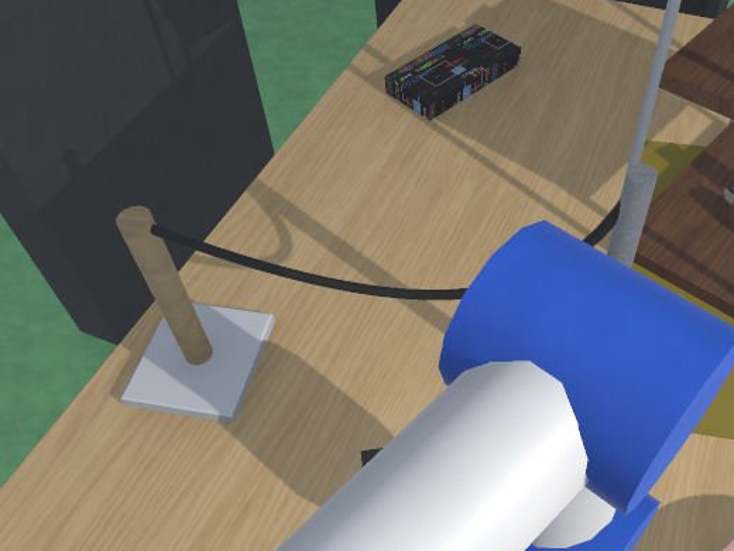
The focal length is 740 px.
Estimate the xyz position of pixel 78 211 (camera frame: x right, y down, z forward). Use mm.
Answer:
(-576, -127, 1541)

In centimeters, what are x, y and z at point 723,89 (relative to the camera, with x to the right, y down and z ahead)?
(28.2, -14.7, 56.7)

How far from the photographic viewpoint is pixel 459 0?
109.7cm

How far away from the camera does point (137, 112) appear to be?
1.62 m

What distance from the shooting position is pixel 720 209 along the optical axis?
759mm

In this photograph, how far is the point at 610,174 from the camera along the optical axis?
83.2cm

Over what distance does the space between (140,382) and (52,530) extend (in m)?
0.14

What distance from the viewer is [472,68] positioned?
3.084 ft

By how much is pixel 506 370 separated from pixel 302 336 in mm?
470

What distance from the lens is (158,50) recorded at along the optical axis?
63.85 inches

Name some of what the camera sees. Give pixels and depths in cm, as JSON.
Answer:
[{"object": "box", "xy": [452, 71], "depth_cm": 93.9}]

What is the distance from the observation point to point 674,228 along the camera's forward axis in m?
0.75

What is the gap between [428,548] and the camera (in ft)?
0.79
